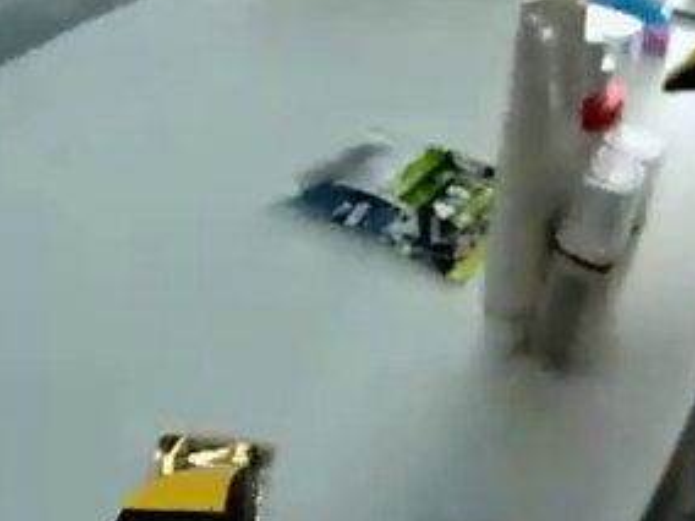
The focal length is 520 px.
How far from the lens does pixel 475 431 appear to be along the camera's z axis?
23.8cm

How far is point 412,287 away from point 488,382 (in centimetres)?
7.9

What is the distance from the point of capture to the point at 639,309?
0.898ft

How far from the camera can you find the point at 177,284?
1.101ft

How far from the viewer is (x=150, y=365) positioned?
290 mm

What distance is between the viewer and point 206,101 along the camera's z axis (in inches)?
20.84

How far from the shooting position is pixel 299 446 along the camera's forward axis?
0.24 metres

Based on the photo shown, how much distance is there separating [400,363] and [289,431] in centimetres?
6.9

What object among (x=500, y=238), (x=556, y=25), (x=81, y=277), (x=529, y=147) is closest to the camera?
(x=556, y=25)

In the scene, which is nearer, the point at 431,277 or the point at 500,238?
the point at 500,238

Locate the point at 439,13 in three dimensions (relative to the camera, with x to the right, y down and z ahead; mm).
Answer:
(121, -359, 684)

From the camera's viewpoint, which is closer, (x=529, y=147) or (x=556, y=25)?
(x=556, y=25)

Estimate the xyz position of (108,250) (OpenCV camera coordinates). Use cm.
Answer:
(-18.5, -0.6, 36.9)

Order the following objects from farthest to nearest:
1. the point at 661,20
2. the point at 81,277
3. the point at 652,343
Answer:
1. the point at 661,20
2. the point at 81,277
3. the point at 652,343

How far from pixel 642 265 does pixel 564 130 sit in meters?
0.17

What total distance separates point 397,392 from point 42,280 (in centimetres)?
28.6

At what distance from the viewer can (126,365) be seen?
0.957 feet

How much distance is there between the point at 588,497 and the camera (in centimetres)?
20.3

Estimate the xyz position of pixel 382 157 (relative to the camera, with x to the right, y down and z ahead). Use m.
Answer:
(0.027, -0.082, 0.409)

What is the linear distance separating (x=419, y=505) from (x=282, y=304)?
146 mm

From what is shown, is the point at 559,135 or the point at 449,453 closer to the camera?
the point at 559,135

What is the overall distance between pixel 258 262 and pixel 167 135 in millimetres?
226

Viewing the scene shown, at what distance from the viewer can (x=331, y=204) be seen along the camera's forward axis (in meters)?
0.37
